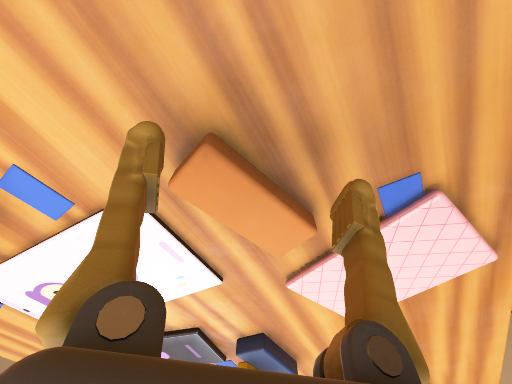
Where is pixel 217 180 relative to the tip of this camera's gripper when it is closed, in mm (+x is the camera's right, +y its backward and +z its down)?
(-27, -32, 3)

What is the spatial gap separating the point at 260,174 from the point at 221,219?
4.7cm

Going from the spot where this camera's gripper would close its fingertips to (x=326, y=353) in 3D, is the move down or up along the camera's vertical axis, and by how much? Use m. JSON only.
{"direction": "down", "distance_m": 0.060}

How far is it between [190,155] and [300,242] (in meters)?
0.116

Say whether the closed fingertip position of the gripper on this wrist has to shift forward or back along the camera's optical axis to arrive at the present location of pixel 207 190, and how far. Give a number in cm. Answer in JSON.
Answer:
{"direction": "forward", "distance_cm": 3.7}

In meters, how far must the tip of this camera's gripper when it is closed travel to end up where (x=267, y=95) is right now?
0.058

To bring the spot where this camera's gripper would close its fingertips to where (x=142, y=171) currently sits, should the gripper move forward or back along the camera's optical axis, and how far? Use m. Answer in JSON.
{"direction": "back", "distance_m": 0.044}

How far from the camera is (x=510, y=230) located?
22.9cm

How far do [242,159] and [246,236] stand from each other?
66 millimetres

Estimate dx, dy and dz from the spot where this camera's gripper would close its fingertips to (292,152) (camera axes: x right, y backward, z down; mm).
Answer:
(28, -47, -19)

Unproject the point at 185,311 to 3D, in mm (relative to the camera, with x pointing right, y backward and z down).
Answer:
(-97, -327, 165)

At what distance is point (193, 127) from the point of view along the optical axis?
0.562 feet

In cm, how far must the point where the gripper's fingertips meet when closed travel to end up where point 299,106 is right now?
6.2

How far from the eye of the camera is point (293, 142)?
17.7 centimetres

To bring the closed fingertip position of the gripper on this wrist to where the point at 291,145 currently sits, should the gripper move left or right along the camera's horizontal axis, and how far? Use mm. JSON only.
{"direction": "right", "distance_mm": 27}

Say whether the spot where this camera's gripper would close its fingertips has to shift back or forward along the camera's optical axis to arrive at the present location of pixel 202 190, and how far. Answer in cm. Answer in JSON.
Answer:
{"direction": "forward", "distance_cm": 3.7}

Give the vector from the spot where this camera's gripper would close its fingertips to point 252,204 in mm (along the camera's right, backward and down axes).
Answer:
(-3, -44, 20)

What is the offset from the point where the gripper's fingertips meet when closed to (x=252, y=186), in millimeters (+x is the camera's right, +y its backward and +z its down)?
(-3, -35, 7)

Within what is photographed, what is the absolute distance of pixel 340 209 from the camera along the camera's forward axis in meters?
0.132

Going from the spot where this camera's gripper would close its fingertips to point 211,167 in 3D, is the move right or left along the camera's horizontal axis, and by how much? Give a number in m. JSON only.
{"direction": "left", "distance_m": 0.030}
